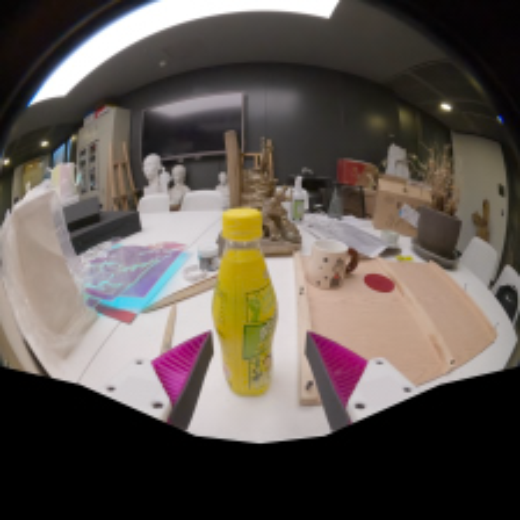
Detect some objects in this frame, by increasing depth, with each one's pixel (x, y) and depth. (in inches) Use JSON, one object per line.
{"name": "yellow bottle", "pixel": [244, 298], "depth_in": 6.2}
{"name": "spotted ceramic mug", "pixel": [330, 261], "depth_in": 16.6}
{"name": "red circle coaster", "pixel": [377, 282], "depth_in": 18.6}
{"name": "black box", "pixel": [110, 224], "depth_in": 27.7}
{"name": "cardboard box", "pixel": [393, 191], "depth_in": 32.9}
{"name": "white chair", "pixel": [196, 200], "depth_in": 62.9}
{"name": "white chair", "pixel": [159, 203], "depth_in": 67.6}
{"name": "white plaster bust", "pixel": [152, 165], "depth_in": 81.6}
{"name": "black television screen", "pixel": [198, 126], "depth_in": 82.1}
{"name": "white plaster bust", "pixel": [163, 175], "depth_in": 87.5}
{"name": "white plaster bust", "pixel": [179, 189], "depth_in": 91.5}

